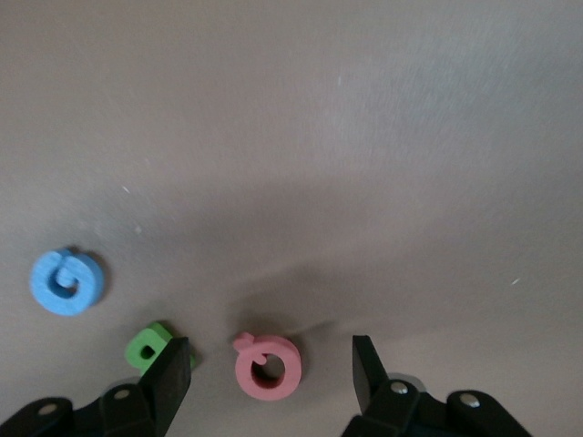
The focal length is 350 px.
- Going 3cm along the direction the fingers point: short of the pink letter at [265, 365] still? True or false?
- false
- vertical distance from gripper axis to the pink letter at [265, 365] (gripper frame)? Give it in centimeters. Tell me briefly.
- That's 1.7cm down, gripper frame.
- Looking at the image, how far left or right of the fingertips is the pink letter at [265, 365]? Give it in centimeters. Tell me briefly.
- About 0.4cm to the left, I think.
